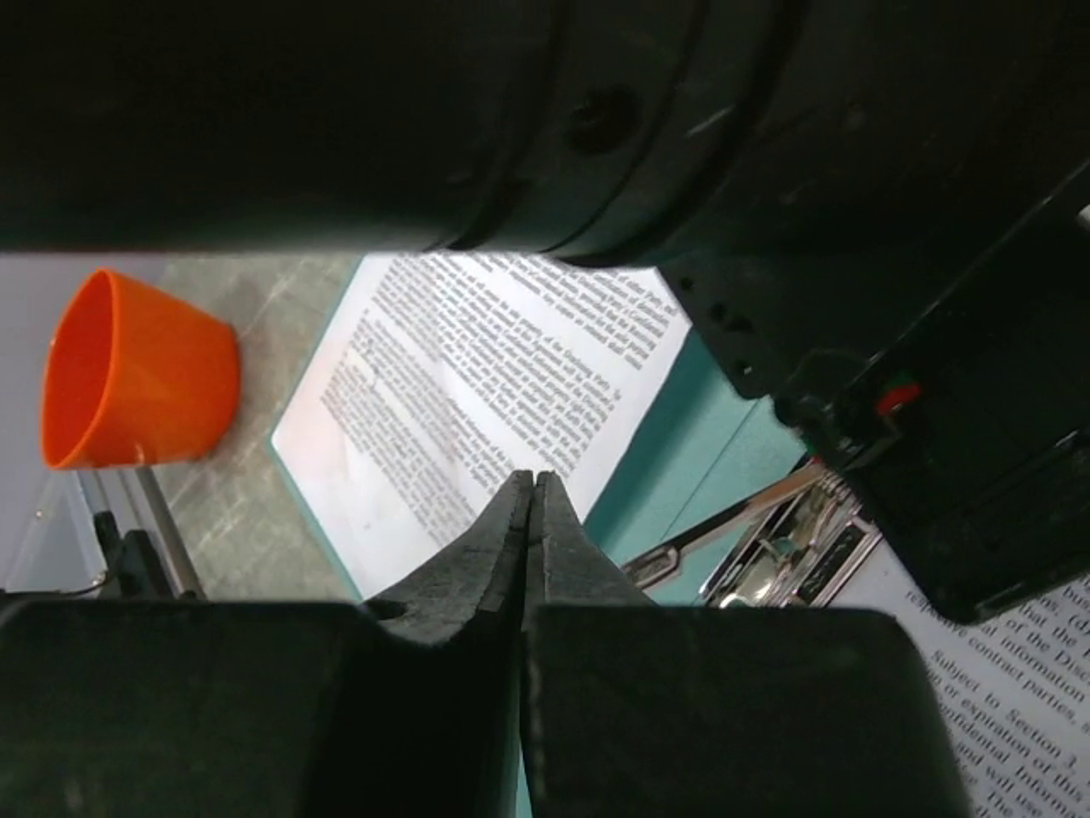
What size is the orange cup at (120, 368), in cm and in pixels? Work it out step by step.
Actual span ≈ 12.5 cm
Endpoints: (46, 368), (239, 368)
Span in pixels = 239 − 46 = 193 px
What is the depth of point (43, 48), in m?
0.03
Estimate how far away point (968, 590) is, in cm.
9.5
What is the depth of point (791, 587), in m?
0.18
